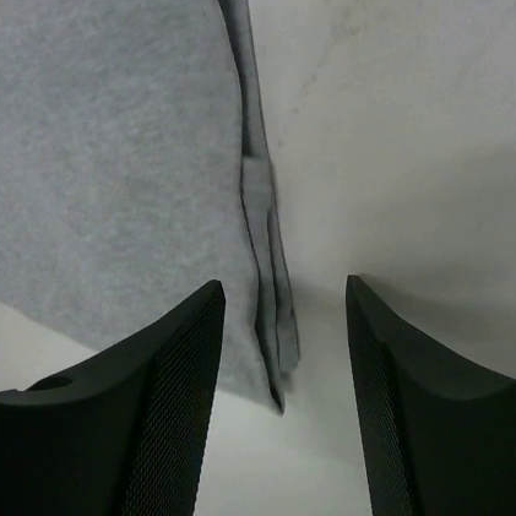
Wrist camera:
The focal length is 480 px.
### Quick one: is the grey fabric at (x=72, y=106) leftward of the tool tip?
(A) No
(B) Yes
B

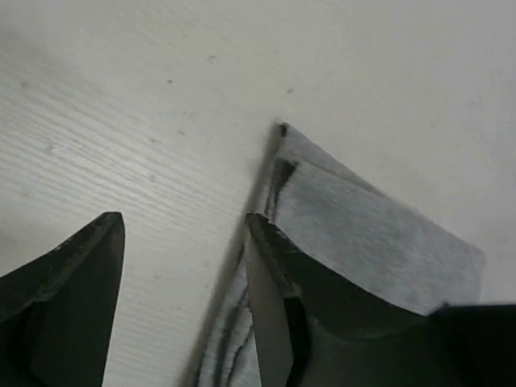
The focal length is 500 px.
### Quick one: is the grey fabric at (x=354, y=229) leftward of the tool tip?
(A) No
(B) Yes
A

